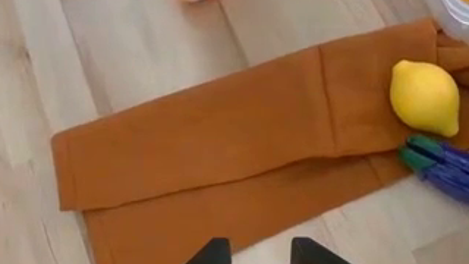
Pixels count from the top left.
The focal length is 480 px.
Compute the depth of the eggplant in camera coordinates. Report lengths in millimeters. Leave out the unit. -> 322
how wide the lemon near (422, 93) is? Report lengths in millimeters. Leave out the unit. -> 46
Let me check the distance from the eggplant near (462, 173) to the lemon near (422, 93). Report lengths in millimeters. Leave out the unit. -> 62
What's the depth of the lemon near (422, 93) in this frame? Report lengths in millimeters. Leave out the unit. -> 329
